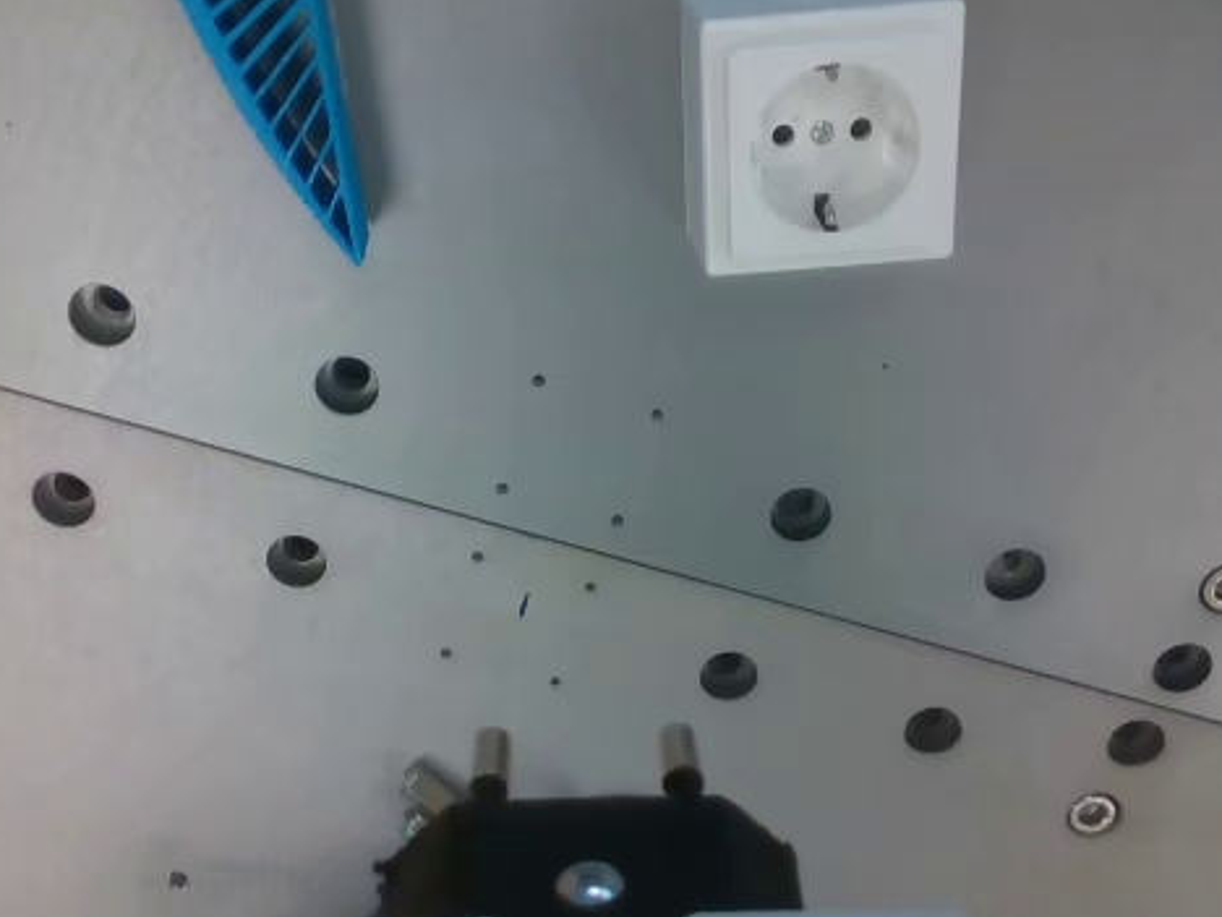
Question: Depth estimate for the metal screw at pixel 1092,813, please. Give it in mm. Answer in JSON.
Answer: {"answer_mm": 530}

